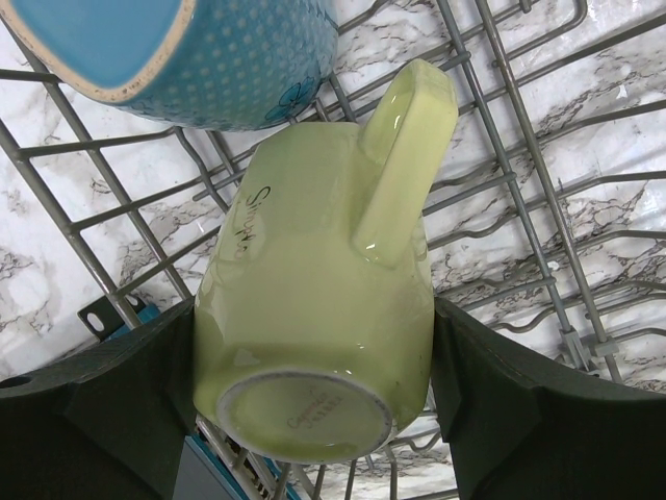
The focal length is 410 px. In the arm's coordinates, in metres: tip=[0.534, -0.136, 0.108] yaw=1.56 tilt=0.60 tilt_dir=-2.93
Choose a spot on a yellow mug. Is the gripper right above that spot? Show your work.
Yellow mug: pixel (315, 313)
Going straight down, the gripper lands at: (318, 306)
Offset right in the picture ~ 0.009 m
Offset up in the picture ~ 0.020 m
Picture right, in the arm's axes = (cos(yaw), sin(yaw)) = (cos(1.56), sin(1.56)) = (0.011, 1.000)
Picture up, in the arm's axes = (-sin(yaw), cos(yaw)) = (-1.000, 0.011)
Move = offset right * picture right + offset up * picture up = 0.009 * (0.011, 1.000) + 0.020 * (-1.000, 0.011) = (-0.020, 0.009) m
Goal = tip + move = (0.534, -0.136) + (-0.020, 0.009) = (0.514, -0.127) m
Length of the move = sqrt((-0.020)**2 + 0.009**2) = 0.022 m
Lined up (within 0.02 m)? 0.022 >= 0.02, so no
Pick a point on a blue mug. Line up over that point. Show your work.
Blue mug: pixel (221, 65)
Going straight down, the gripper lands at: (318, 306)
Offset right in the picture ~ -0.022 m
Offset up in the picture ~ 0.078 m
Picture right, in the arm's axes = (cos(yaw), sin(yaw)) = (cos(1.56), sin(1.56)) = (0.011, 1.000)
Picture up, in the arm's axes = (-sin(yaw), cos(yaw)) = (-1.000, 0.011)
Move = offset right * picture right + offset up * picture up = -0.022 * (0.011, 1.000) + 0.078 * (-1.000, 0.011) = (-0.078, -0.021) m
Goal = tip + move = (0.534, -0.136) + (-0.078, -0.021) = (0.456, -0.157) m
Length of the move = sqrt((-0.078)**2 + (-0.021)**2) = 0.081 m
Lined up before the move (within 0.02 m)? 0.081 >= 0.02, so no
